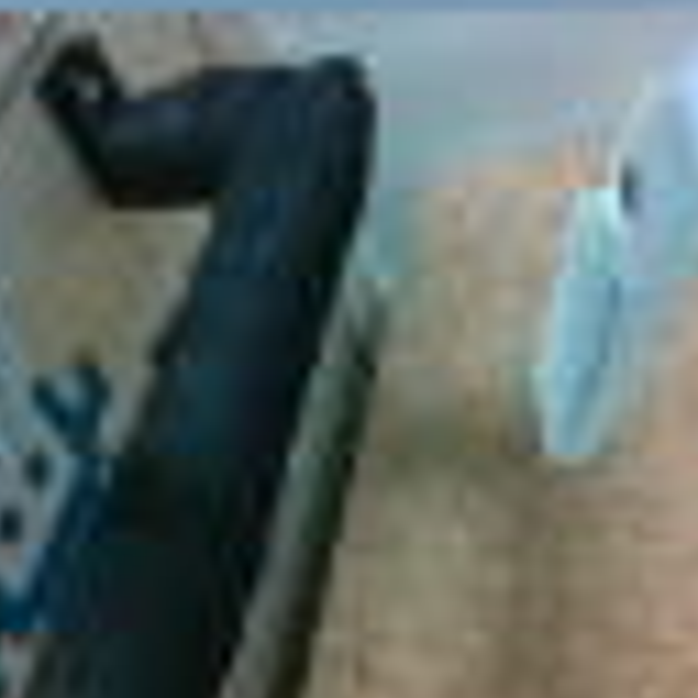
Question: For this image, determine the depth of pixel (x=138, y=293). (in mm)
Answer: It's roughly 321 mm from the lens.

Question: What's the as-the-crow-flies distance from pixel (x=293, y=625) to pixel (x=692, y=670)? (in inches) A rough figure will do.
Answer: I'd say 5 in.

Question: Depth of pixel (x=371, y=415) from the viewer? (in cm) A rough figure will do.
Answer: Looks like 42 cm.

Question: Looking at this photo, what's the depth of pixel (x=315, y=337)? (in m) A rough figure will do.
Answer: Somewhere near 0.23 m.

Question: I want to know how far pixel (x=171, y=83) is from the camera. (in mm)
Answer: Its depth is about 303 mm.

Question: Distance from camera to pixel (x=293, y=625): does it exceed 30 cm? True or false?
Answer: true

